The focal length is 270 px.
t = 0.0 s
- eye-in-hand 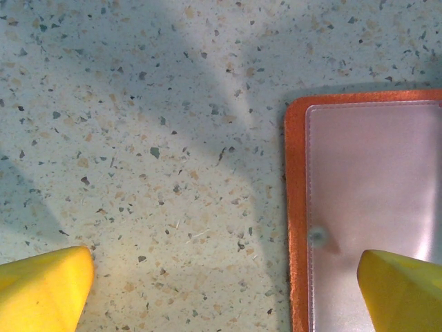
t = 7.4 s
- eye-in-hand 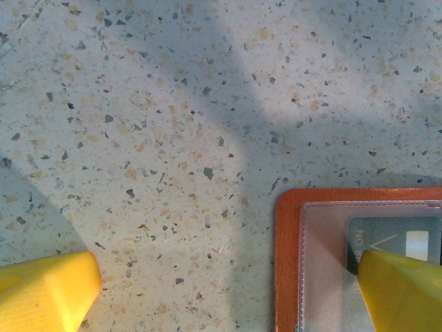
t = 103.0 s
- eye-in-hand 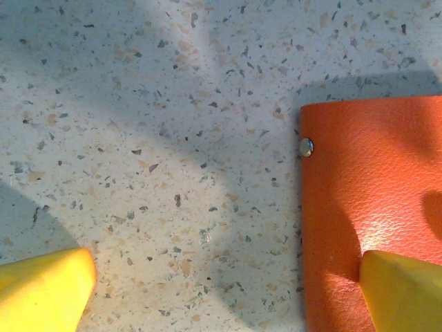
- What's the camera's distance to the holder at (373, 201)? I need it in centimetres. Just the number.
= 8.7
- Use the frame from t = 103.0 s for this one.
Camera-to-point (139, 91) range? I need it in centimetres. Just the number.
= 9.1
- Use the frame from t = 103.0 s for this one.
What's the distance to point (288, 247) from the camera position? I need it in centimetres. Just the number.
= 10.0
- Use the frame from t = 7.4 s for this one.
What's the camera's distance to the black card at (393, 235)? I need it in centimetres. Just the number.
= 10.3
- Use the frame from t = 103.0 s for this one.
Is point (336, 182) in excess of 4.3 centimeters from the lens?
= Yes
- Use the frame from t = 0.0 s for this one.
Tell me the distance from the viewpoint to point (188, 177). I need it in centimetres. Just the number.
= 10.1
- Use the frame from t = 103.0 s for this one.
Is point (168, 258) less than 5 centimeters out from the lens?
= No
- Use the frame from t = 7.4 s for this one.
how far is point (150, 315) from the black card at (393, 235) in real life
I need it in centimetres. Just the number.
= 9.6
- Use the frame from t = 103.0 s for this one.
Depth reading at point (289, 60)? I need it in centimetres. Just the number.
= 9.5
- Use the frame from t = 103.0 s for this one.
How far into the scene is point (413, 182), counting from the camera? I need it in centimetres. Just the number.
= 8.7
